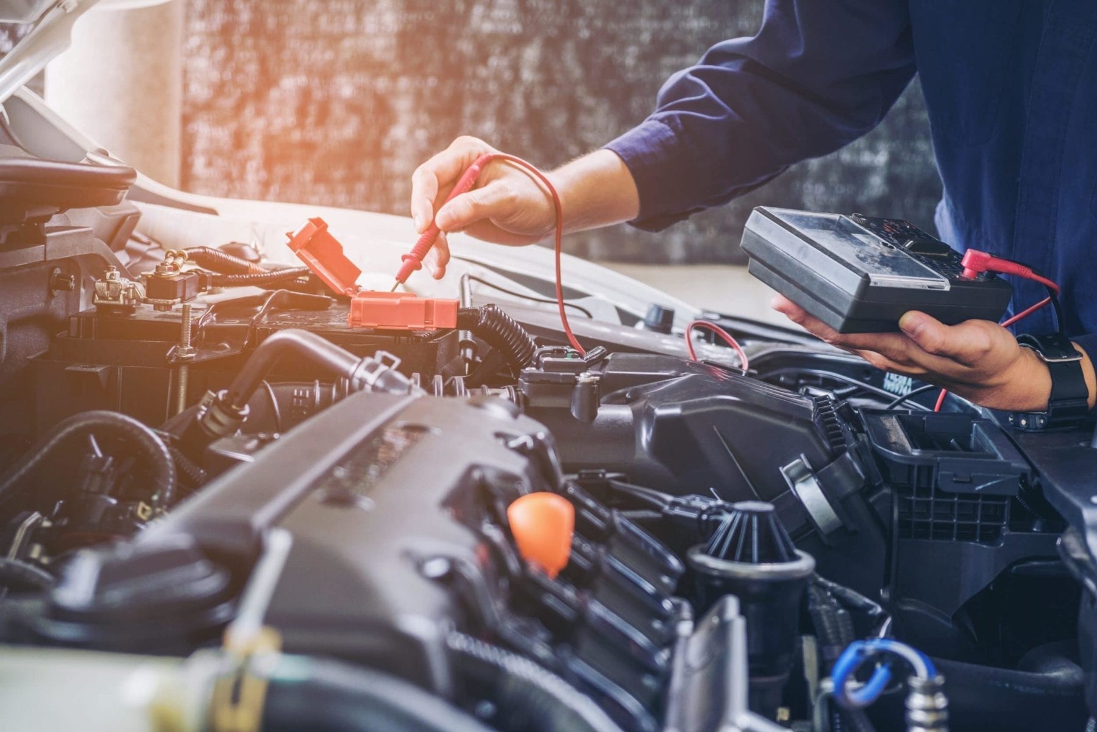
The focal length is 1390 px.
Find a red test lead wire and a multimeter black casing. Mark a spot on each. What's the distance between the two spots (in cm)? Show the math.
Red test lead wire: pixel (1001, 268), depth: about 85.9 cm
Multimeter black casing: pixel (866, 270), depth: about 79.4 cm
Difference in the image plane: about 9.8 cm
Depth difference = 85.9 - 79.4 = 6.5 cm
Distance = sqrt(difference in the image plane^2 + depth difference^2) = sqrt(9.8^2 + 6.5^2) = 11.8 cm
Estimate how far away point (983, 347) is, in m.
0.832
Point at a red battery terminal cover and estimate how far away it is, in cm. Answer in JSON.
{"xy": [365, 300], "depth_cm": 79.5}
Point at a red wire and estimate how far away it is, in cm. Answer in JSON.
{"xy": [555, 243], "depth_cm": 93.4}
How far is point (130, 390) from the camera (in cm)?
81.0
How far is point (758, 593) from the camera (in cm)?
66.0
